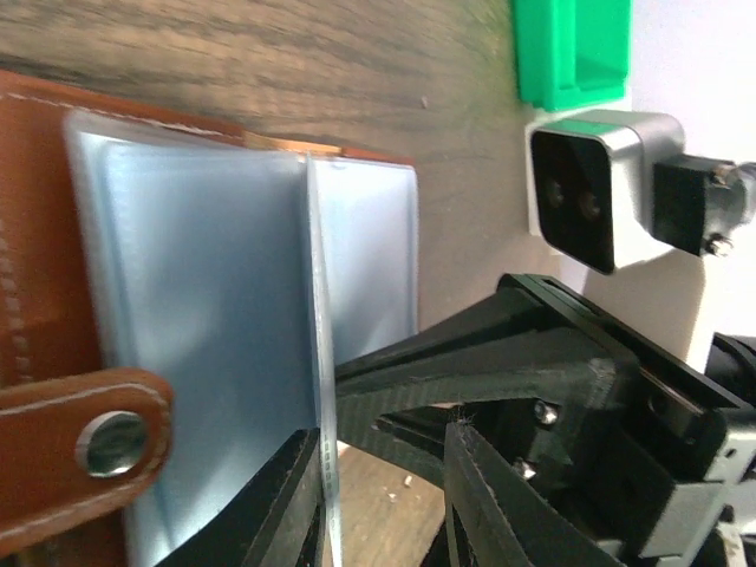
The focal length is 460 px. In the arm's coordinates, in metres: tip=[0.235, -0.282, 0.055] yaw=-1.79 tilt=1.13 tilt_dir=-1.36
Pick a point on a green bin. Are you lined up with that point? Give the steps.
Green bin: pixel (560, 44)
Going straight down, the gripper lands at: (254, 429)
Offset right in the image ≈ 0.292 m
Offset up in the image ≈ 0.205 m
Image right, in the arm's axes = (cos(yaw), sin(yaw)) = (cos(-1.79), sin(-1.79)) = (-0.217, -0.976)
Image up, in the arm's axes = (-sin(yaw), cos(yaw)) = (0.976, -0.217)
Move = offset right × image right + offset up × image up = 0.292 × (-0.217, -0.976) + 0.205 × (0.976, -0.217) = (0.137, -0.329) m
Target = tip + move = (0.235, -0.282) + (0.137, -0.329) = (0.372, -0.611) m
Length of the move = √(0.137² + (-0.329)²) = 0.356 m
Lined up (within 0.02 m)? 0.356 ≥ 0.02, so no
